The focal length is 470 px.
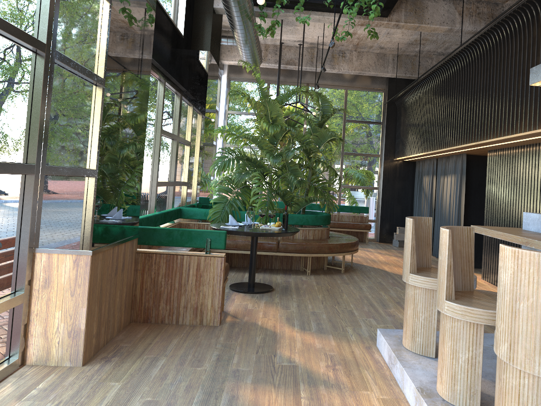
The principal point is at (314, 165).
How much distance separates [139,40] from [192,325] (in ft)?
8.22

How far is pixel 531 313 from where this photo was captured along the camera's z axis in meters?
1.87

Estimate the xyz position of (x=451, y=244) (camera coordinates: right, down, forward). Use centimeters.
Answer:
(86, 50, 294)

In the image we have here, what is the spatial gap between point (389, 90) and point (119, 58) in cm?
878

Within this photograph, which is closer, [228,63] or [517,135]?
[517,135]

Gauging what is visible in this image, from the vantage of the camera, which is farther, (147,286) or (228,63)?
(228,63)

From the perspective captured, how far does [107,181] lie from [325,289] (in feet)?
11.1

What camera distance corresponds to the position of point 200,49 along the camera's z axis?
23.8 ft

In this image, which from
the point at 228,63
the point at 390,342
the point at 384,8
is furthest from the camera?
the point at 228,63

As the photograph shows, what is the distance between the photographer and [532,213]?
3.94 metres

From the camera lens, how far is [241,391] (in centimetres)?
294

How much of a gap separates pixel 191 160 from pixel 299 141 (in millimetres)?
1898

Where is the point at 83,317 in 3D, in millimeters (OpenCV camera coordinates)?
(-1569, 1032, 3175)

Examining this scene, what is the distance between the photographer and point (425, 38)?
966cm

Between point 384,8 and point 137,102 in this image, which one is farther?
point 384,8

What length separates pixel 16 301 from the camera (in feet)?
9.84

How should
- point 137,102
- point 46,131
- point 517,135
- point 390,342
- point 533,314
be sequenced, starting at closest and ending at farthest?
point 533,314, point 46,131, point 390,342, point 137,102, point 517,135

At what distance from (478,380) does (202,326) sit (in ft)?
8.20

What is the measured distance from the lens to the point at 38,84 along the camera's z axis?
3145 millimetres

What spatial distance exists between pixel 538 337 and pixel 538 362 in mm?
97

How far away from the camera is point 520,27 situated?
560cm

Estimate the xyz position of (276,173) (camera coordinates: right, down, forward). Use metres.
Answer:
(-0.66, 0.14, 7.85)

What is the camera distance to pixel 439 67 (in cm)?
821
